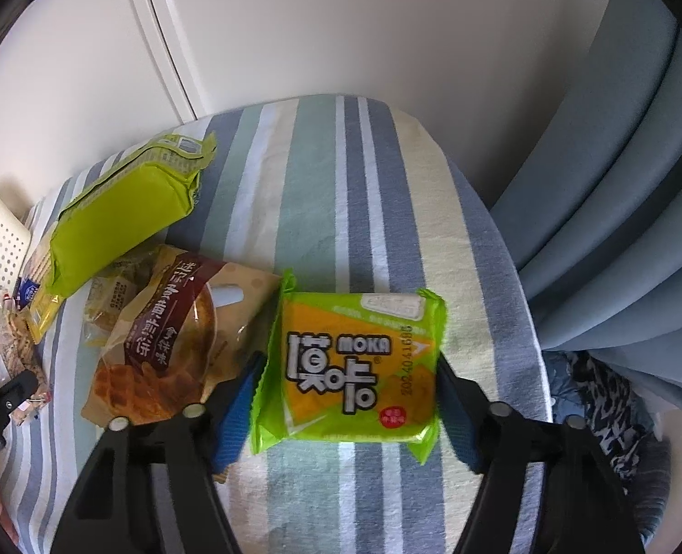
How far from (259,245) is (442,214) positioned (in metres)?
0.101

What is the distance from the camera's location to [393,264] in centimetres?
13.5

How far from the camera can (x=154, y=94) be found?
173 millimetres

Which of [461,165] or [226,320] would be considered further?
[461,165]

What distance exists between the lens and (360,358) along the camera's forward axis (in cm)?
9.6

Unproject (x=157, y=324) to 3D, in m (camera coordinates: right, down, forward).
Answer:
(-0.072, 0.018, 0.092)

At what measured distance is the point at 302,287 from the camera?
132 mm

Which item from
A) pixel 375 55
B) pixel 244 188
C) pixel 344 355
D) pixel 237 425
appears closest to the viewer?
pixel 237 425

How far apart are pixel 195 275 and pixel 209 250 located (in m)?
0.039

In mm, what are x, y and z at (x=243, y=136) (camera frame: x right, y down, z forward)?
(-74, -107, 186)

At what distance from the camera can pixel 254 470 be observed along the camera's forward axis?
0.098 meters

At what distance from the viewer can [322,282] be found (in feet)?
0.435

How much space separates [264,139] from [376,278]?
5.25 inches

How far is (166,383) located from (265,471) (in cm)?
5.6

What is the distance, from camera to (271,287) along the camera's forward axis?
0.397ft

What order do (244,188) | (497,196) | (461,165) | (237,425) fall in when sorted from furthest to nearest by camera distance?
1. (497,196)
2. (461,165)
3. (244,188)
4. (237,425)

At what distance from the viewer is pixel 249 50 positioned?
0.164 m

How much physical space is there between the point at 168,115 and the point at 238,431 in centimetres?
27.2

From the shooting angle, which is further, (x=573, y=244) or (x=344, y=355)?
(x=573, y=244)

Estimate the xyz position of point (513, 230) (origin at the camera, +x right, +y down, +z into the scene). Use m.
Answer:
(0.181, -0.049, 0.253)

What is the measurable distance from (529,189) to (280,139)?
0.226m

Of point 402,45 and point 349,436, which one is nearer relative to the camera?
point 349,436

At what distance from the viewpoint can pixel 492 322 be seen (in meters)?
0.118
